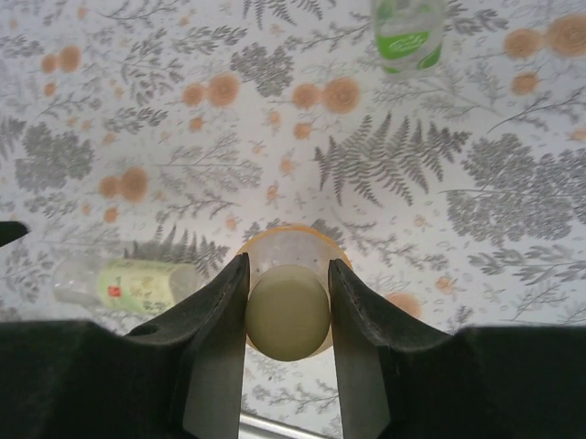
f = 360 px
true width of the pale green label at [131, 285]: 5.8 cm
